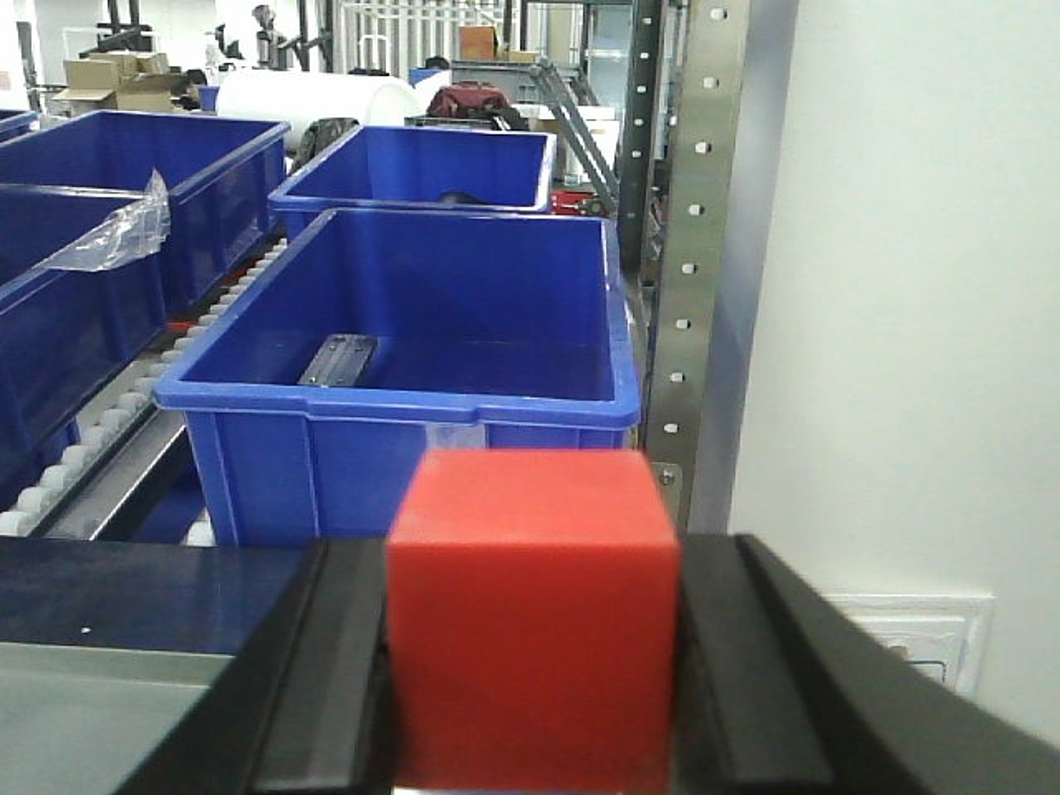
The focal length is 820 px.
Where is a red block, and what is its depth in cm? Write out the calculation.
Pixel: (534, 598)
Edges: (388, 621), (676, 621)
Size in the image = 676 − 388 = 288 px
Actual size ≈ 3.1 cm
Distance from the camera = focal length × actual size ÷ size in the image = 820 × 3.1 ÷ 288 = 8.8 cm
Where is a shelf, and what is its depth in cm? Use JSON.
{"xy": [704, 249], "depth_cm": 68.1}
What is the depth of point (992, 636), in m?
0.885
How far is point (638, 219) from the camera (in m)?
1.296
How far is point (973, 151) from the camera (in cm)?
72.1
